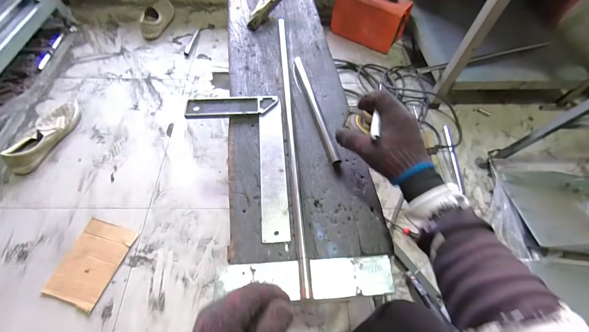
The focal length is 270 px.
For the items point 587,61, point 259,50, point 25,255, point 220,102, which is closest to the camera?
point 220,102

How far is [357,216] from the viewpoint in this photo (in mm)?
439

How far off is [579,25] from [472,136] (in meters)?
0.855

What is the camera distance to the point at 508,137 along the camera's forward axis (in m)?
1.061

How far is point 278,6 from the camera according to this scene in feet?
2.465

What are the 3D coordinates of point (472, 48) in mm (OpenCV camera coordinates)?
(590, -389, 893)

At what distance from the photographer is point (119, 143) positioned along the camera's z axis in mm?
960

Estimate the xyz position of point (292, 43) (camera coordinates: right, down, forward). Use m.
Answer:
(-0.004, -0.306, 0.673)

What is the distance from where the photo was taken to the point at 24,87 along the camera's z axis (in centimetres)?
104.6

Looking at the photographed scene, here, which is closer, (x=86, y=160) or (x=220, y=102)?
(x=220, y=102)

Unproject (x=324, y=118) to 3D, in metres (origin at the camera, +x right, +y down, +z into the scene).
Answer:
(0.061, -0.096, 0.545)

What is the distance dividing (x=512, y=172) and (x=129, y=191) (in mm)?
1269

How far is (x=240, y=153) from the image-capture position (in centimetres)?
49.5

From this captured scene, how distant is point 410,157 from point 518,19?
3.873 feet

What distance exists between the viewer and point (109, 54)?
119.7 cm

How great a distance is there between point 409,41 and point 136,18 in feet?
4.436

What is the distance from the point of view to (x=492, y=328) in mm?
264

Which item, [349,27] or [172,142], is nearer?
[172,142]

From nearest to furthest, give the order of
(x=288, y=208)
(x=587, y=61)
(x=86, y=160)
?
1. (x=288, y=208)
2. (x=86, y=160)
3. (x=587, y=61)

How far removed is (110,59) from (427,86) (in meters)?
1.391

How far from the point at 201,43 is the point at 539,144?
1.486 meters

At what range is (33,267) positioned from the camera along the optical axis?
0.737 meters

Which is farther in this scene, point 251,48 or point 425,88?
point 425,88
